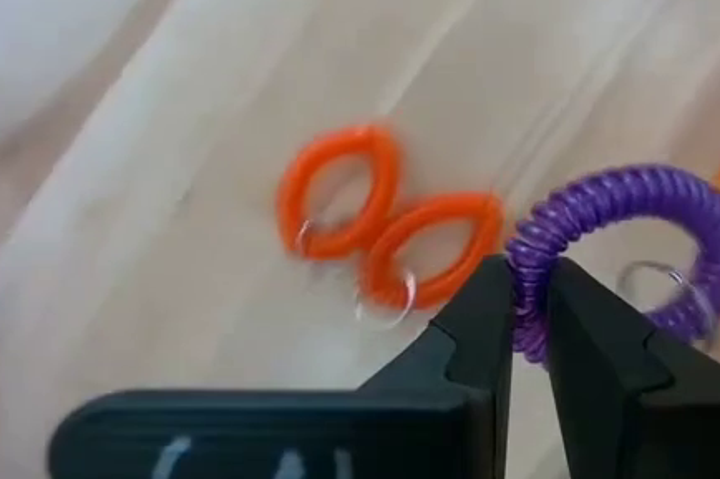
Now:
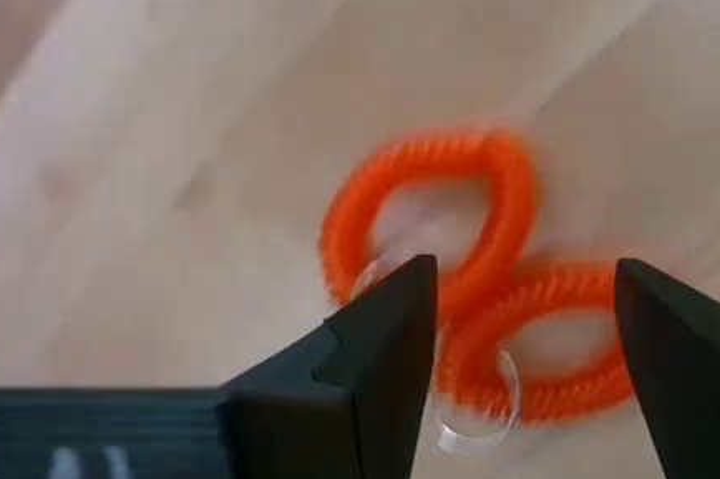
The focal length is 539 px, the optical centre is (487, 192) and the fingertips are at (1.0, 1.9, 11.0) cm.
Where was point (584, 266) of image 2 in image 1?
[437, 195]
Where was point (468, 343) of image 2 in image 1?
[375, 260]
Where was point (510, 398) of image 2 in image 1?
[407, 295]
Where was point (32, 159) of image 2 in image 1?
[77, 200]
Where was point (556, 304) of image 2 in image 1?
[423, 220]
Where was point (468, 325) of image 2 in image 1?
[372, 248]
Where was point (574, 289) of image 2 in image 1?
[432, 207]
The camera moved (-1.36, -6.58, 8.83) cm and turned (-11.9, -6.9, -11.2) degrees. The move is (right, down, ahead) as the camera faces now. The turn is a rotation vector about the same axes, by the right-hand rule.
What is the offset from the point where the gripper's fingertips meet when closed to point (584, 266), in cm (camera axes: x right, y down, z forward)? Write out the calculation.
In image 1: (437, 195)
Lens distortion: small
Without the rotation = (437, 195) rotated by (11.9, 6.9, 11.2) degrees = (513, 79)
Disparity in y = 79 - 266 = -187 px
Pixels from centre = 79 - 192 = -113 px
Depth = (focal length * move down - pixels from centre * move ahead) / disparity = (539 * (-6.58) - (-113) * 8.83) / (-187) = (-3546.62 - (-997.79)) / (-187) = -2548.83 / (-187) = 13.6 cm
Right of the camera = (x - centre x) * depth / focal length = (584 - 487) * 13.6 / 539 = 2.4 cm
Down from the camera = (y - centre y) * depth / focal length = (266 - 192) * 13.6 / 539 = 1.9 cm
Offset = (right, down, depth) - fingertips = (2.4, 1.9, 13.6) - (1.0, 1.9, 11.0) = (1.4, 0.0, 2.6) cm
Between the fingers? no
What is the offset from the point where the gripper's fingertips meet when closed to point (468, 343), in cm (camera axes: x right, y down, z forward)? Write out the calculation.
In image 1: (375, 260)
Lens distortion: small
Without the rotation = (375, 260) rotated by (11.9, 6.9, 11.2) degrees = (441, 132)
Disparity in y = 132 - 343 = -211 px
Pixels from centre = 132 - 192 = -60 px
Depth = (focal length * move down - pixels from centre * move ahead) / disparity = (539 * (-6.58) - (-60) * 8.83) / (-211) = (-3546.62 - (-529.8)) / (-211) = -3016.82 / (-211) = 14.3 cm
Right of the camera = (x - centre x) * depth / focal length = (468 - 487) * 14.3 / 539 = -0.5 cm
Down from the camera = (y - centre y) * depth / focal length = (343 - 192) * 14.3 / 539 = 4.0 cm
Offset = (right, down, depth) - fingertips = (-0.5, 4.0, 14.3) - (1.0, 1.9, 11.0) = (-1.5, 2.1, 3.3) cm
Between the fingers? no
